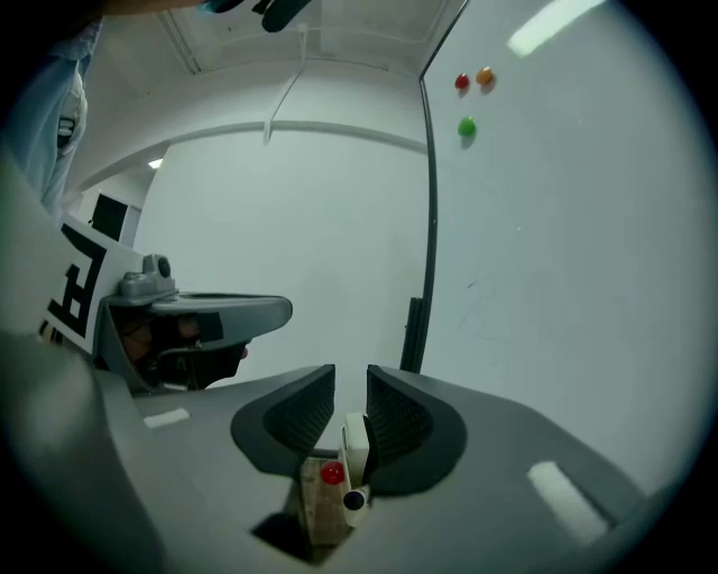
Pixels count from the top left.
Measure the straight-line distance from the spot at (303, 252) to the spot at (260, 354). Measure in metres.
0.578
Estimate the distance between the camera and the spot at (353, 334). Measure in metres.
0.836
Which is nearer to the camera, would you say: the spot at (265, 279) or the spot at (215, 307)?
spot at (215, 307)
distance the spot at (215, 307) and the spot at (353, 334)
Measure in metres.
0.786
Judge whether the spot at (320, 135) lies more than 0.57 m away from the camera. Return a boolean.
true
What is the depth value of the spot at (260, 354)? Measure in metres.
0.777
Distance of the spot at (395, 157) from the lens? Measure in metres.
0.902
